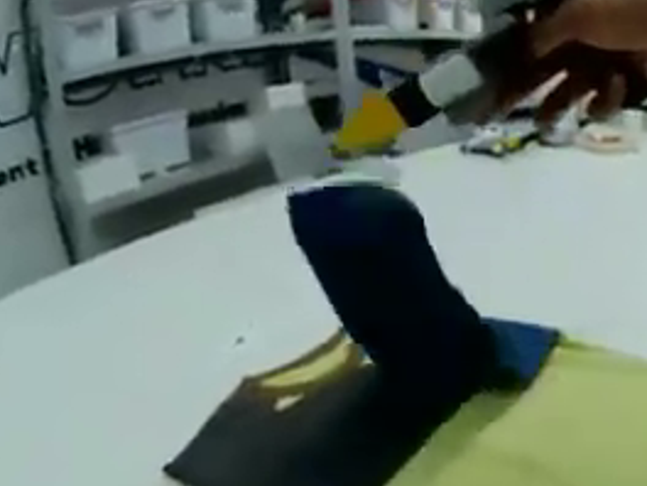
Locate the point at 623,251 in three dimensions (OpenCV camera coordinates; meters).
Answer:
(0.413, 0.001, 0.638)

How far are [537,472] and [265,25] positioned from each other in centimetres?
320.3

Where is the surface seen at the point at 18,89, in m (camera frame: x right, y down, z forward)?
(-1.516, -0.802, 2.186)

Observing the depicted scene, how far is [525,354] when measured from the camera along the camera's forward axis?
1.396 ft

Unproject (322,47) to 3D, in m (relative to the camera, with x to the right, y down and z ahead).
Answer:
(-0.036, -1.270, 3.231)

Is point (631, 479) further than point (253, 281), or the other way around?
point (253, 281)

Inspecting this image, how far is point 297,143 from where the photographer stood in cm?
244.8

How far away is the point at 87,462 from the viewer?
38.8cm

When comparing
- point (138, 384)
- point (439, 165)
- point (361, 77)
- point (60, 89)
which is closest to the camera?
point (138, 384)

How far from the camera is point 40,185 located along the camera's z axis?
7.660ft

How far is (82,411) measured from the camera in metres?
0.47

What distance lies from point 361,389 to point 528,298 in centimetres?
24.1

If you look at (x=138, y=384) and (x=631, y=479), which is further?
(x=138, y=384)

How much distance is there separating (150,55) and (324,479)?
81.60 inches

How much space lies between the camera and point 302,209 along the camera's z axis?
0.35m

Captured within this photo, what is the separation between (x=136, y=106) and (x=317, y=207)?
2578 mm

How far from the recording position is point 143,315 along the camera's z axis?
2.205ft

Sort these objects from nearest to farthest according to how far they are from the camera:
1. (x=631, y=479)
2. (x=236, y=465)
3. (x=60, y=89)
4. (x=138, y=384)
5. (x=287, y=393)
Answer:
1. (x=631, y=479)
2. (x=236, y=465)
3. (x=287, y=393)
4. (x=138, y=384)
5. (x=60, y=89)

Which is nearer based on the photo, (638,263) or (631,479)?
(631,479)

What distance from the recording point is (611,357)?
409 millimetres

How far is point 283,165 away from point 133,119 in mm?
945

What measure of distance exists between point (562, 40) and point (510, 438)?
10.75 inches

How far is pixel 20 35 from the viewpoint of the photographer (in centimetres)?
213.5
